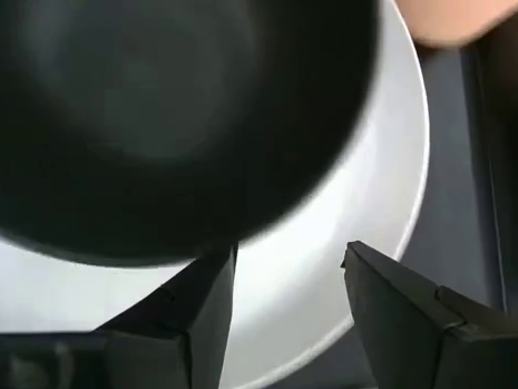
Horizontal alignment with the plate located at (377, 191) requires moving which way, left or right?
Right
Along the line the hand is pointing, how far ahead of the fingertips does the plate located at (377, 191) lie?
6.7 cm
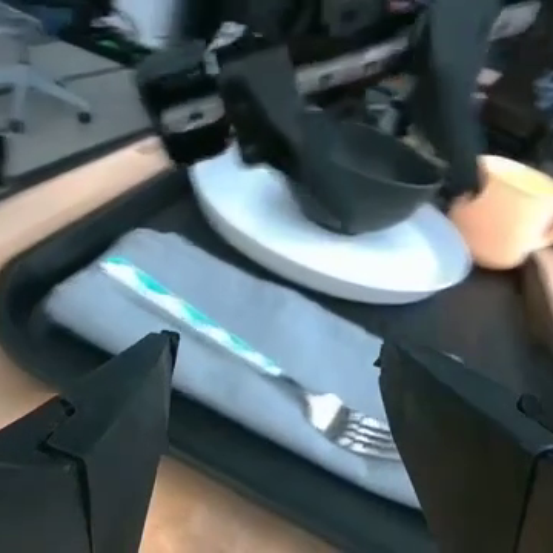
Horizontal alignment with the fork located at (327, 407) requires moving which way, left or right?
Right
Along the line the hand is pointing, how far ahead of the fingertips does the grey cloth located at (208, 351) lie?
14.4 cm
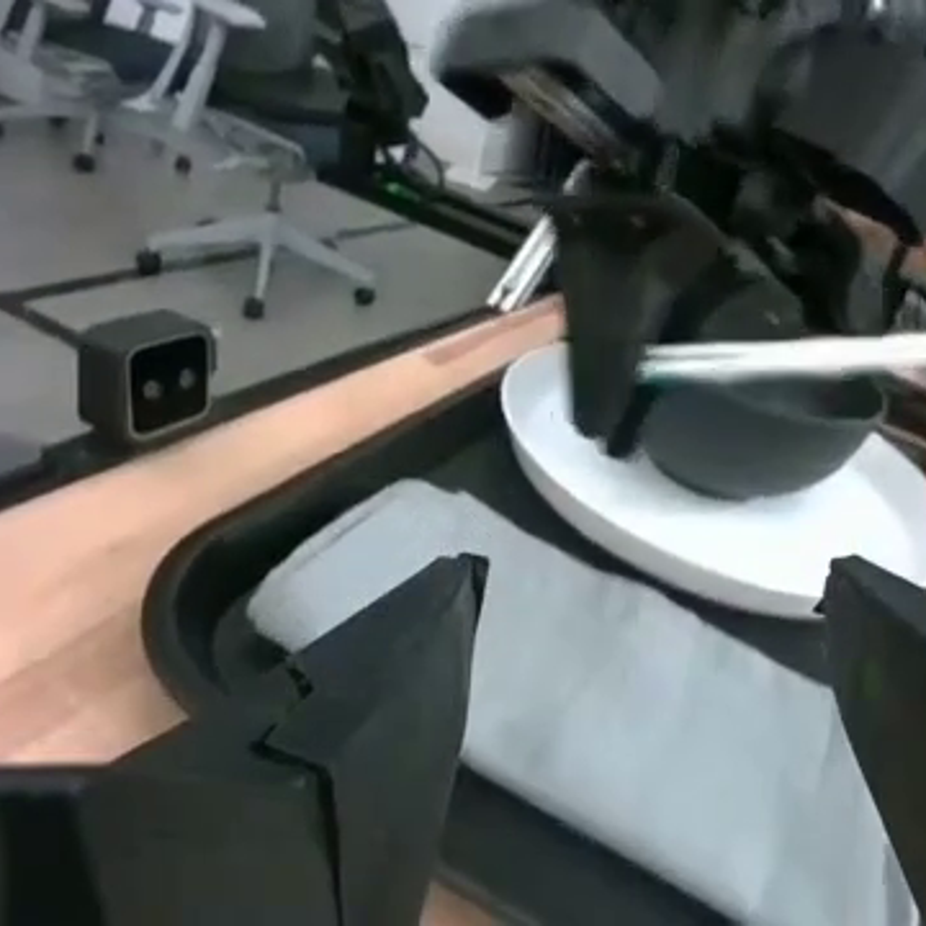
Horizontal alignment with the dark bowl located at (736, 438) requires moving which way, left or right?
Right
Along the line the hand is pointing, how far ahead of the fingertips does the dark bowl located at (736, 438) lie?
27.8 cm
